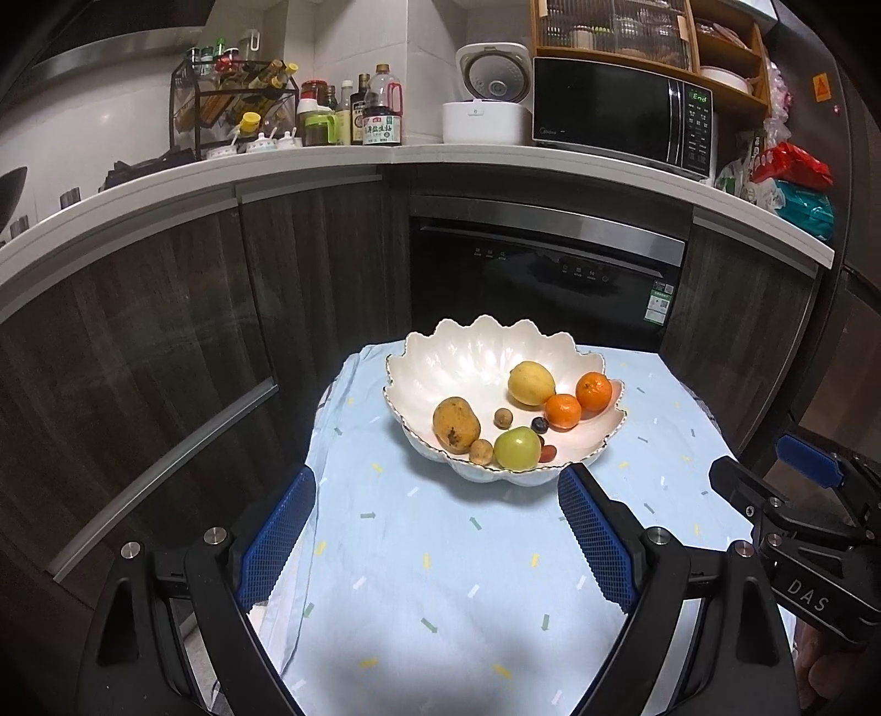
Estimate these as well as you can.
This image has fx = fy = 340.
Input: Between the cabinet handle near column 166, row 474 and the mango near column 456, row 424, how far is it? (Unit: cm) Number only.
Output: 45.4
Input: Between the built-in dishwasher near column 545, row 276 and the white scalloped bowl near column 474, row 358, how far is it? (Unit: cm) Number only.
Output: 28.6
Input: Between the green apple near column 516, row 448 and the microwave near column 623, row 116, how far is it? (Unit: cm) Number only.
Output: 74.2
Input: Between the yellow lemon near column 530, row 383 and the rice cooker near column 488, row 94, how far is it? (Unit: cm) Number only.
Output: 100.1
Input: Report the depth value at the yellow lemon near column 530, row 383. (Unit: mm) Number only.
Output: 391
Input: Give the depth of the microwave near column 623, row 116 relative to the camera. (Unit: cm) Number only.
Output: 49.6
